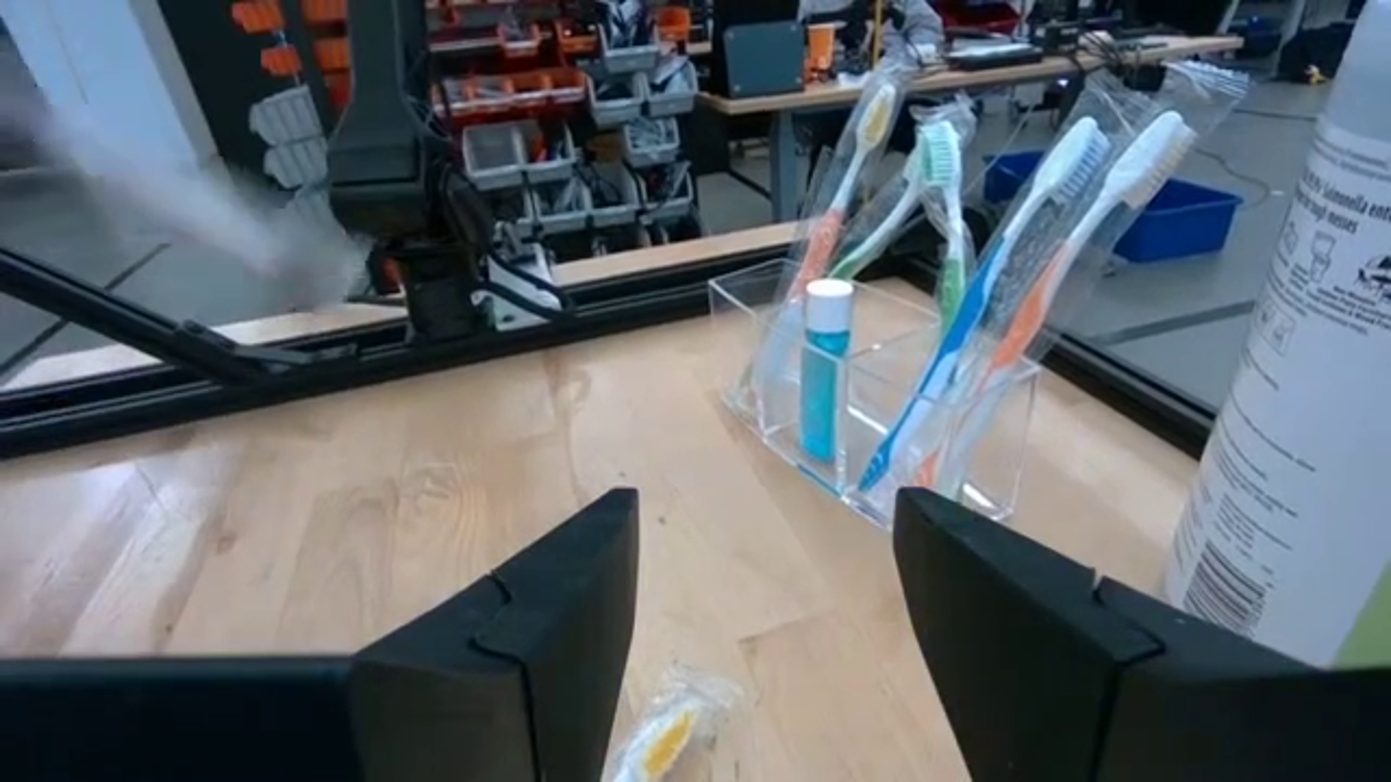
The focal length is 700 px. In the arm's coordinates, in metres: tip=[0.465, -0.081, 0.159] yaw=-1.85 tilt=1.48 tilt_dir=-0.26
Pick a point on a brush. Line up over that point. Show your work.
Brush: at (1070, 183)
Where the gripper would land: below the image
Error right in the image ≈ 0.136 m
Error up in the image ≈ 0.195 m
Image right, in the arm's axes = (cos(yaw), sin(yaw)) = (cos(-1.85), sin(-1.85)) = (-0.276, -0.961)
Image up, in the arm's axes = (-sin(yaw), cos(yaw)) = (0.961, -0.276)
Move = error right × image right + error up × image up = 0.136 × (-0.276, -0.961) + 0.195 × (0.961, -0.276) = (0.150, -0.185) m
Target = tip + move = (0.465, -0.081) + (0.150, -0.185) = (0.615, -0.266) m
Distance to move = √(0.150² + (-0.185)²) = 0.238 m
Already lined up (within 0.02 m)? 0.238 ≥ 0.02, so no
